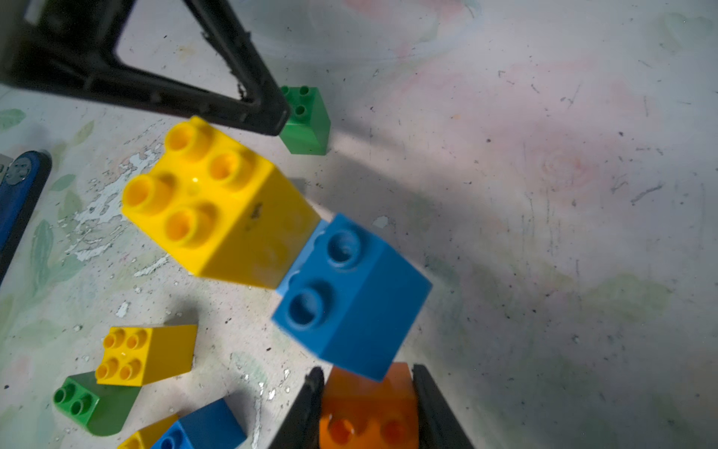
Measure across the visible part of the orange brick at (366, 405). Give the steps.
True size: about 2.8 cm
Endpoints: (321, 405), (417, 405)
Apparent size = 417 - 321 = 96 px
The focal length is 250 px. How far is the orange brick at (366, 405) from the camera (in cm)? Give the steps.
Depth = focal length * true size / apparent size = 250 * 2.8 / 96 = 7.3 cm
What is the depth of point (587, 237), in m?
0.178
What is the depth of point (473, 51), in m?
0.232
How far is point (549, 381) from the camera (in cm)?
15.8
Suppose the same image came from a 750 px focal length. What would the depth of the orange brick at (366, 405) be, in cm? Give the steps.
Depth = focal length * true size / apparent size = 750 * 2.8 / 96 = 21.9 cm
